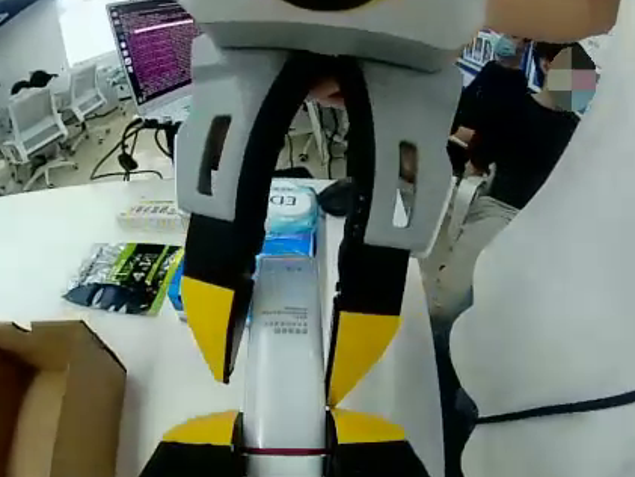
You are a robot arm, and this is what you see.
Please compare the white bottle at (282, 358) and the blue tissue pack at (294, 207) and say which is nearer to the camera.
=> The white bottle
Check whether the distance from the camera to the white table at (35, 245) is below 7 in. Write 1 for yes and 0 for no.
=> 0
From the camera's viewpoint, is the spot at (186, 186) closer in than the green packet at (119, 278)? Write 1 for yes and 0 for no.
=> 1
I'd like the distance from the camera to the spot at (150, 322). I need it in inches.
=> 11.8 in
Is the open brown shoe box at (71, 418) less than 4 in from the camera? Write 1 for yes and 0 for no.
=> 0
